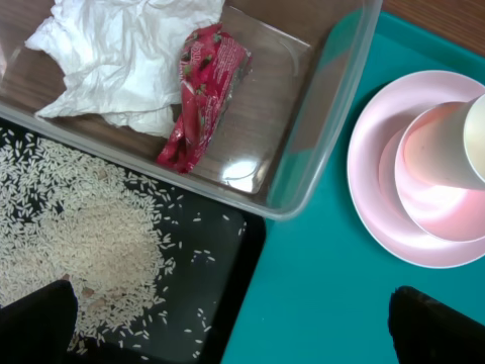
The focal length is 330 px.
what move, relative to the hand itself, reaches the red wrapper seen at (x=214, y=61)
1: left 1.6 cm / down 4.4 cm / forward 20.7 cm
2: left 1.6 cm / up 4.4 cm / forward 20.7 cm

2

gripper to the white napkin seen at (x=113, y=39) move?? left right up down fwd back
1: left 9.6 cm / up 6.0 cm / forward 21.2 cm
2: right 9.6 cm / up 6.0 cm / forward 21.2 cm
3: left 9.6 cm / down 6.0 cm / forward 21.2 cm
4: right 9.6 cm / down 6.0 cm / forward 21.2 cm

1

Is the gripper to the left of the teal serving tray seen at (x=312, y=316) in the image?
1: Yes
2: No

1

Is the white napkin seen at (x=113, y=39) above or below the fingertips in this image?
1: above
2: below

1

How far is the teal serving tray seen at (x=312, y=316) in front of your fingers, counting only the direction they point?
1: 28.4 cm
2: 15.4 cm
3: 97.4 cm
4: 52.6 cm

2

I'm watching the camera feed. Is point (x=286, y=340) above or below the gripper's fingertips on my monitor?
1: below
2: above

1

